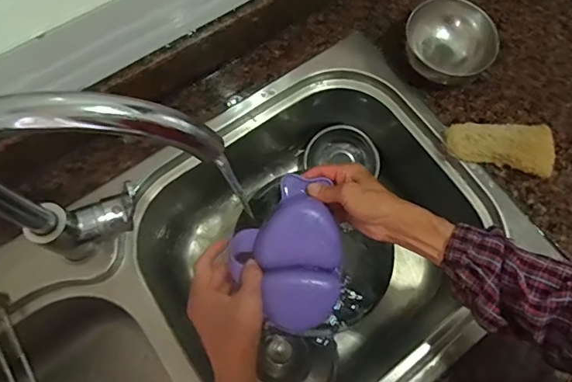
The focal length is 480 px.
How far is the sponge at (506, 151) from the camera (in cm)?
63.7
